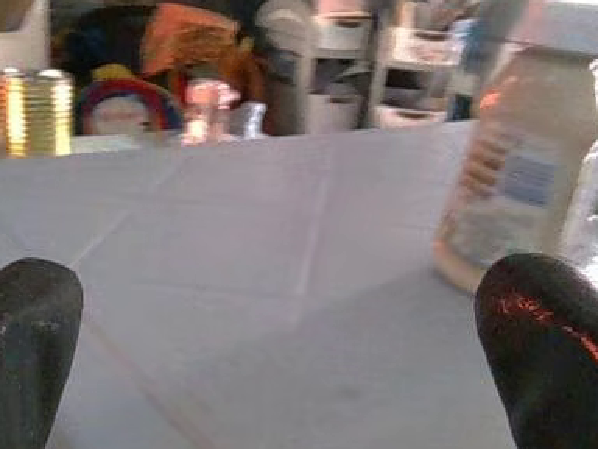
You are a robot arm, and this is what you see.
Give me the range from the camera to pixel x=371, y=331. (in centimeters)
26.5 cm
Give me the range from the camera to pixel x=514, y=365. (in centimeters)
9.3 cm
Give me the range from the camera to pixel x=548, y=164. (in centimeters)
28.5 cm
Give me the range from the camera to pixel x=421, y=292. (in centimeters)
30.6 cm
Give me the range from the camera to pixel x=253, y=276. (in centimeters)
29.4 cm
Give me the range from the camera to pixel x=316, y=420. (in centimeters)
20.8 cm
I'd like the distance from the camera to pixel x=14, y=390. (in centimeters)
7.2 cm
Next, the distance between pixel x=316, y=420 and pixel x=548, y=164. (in centimeters)
15.5 cm
